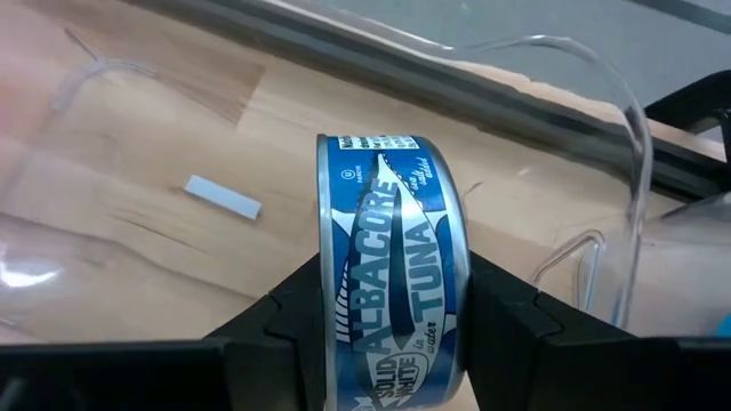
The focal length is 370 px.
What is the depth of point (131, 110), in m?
0.20
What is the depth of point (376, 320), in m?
0.08
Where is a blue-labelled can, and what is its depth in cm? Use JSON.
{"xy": [394, 257], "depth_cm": 8.1}
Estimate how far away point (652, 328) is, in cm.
17.4
